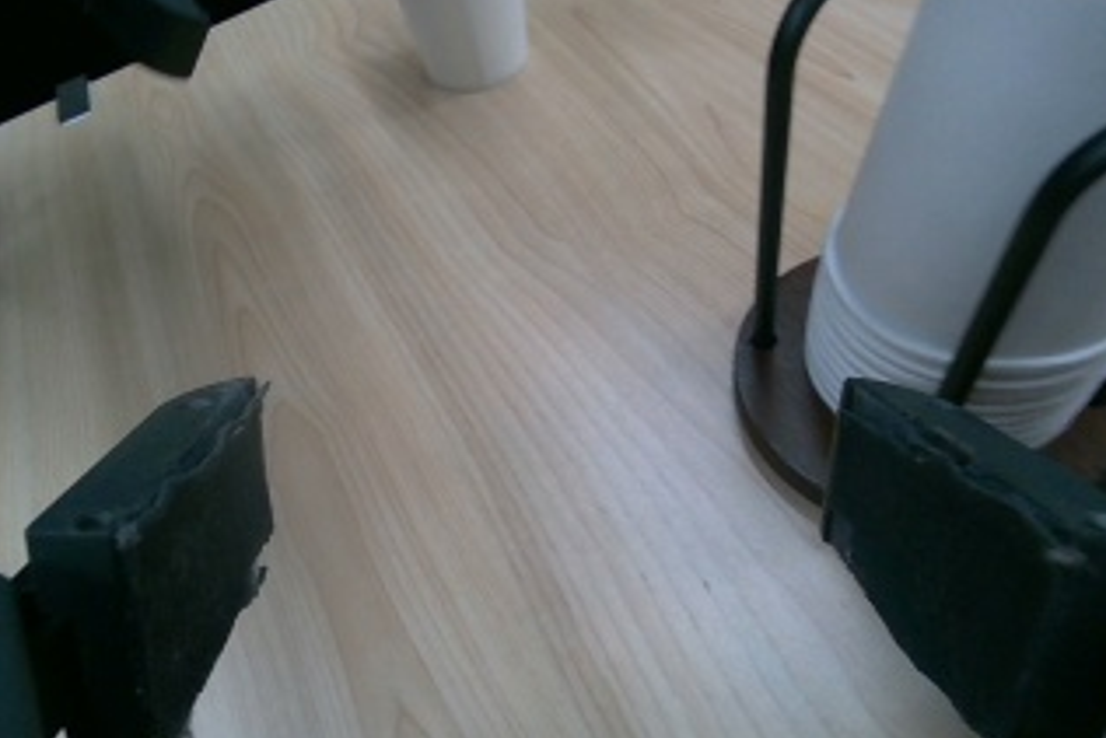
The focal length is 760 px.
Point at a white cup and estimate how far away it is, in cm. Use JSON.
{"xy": [463, 1], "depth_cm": 34.7}
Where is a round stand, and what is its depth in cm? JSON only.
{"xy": [789, 421], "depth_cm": 23.1}
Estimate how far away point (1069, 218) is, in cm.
14.6
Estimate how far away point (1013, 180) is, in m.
0.146
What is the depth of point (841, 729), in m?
0.191
